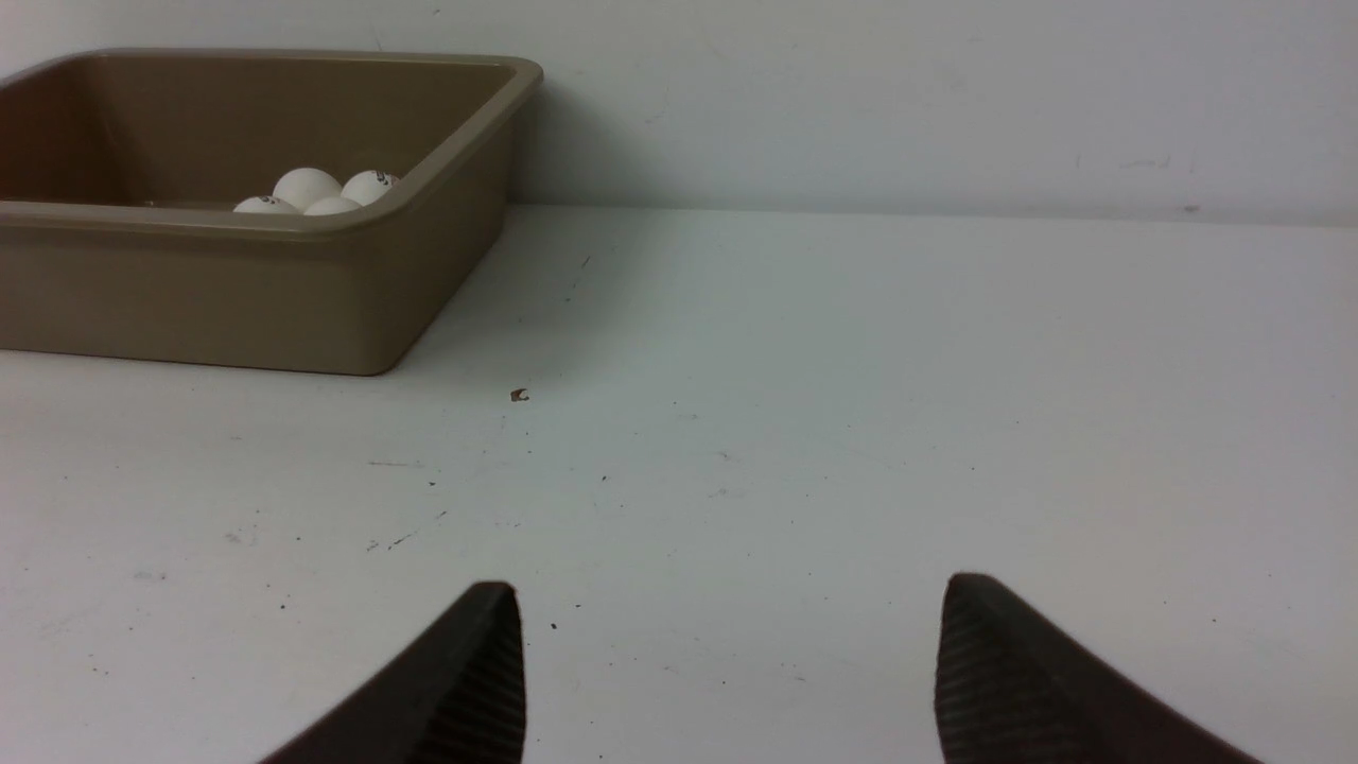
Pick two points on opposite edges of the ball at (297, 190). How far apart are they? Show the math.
True size ≈ 3.1 cm
Opposite edges: (279, 198), (331, 176)
Size in the image = √((331 − 279)² + (198 − 176)²) = 56 px
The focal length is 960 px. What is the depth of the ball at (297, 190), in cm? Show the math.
Distance = focal length × true size / size in the image = 960 × 3.1 / 56 = 53.1 cm
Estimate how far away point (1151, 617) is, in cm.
31.5
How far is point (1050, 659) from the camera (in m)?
0.093
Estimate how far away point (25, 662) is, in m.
0.314
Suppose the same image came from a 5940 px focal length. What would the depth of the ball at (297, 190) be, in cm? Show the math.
Distance = focal length × true size / size in the image = 5940 × 3.1 / 56 = 328.8 cm
